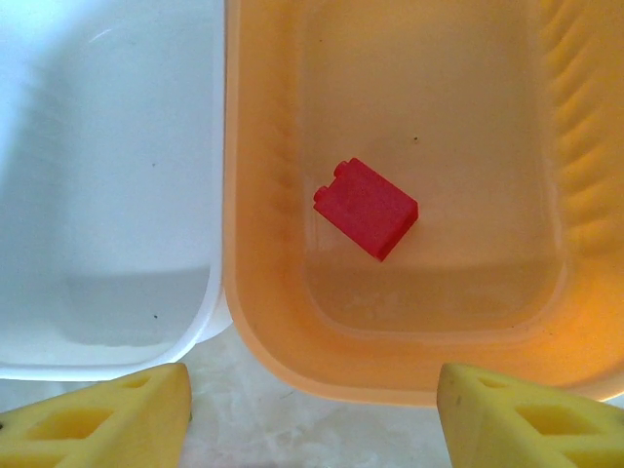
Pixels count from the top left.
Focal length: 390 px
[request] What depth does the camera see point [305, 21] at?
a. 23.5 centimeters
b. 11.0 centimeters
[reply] a. 23.5 centimeters
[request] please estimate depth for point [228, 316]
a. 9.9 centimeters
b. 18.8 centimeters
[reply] b. 18.8 centimeters
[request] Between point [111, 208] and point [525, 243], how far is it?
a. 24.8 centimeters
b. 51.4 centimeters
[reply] a. 24.8 centimeters
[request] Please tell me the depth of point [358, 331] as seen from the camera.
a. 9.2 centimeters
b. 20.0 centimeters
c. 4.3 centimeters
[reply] b. 20.0 centimeters
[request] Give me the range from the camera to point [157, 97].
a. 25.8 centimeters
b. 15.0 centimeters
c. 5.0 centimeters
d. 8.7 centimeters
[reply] a. 25.8 centimeters
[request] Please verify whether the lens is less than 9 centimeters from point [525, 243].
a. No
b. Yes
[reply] a. No
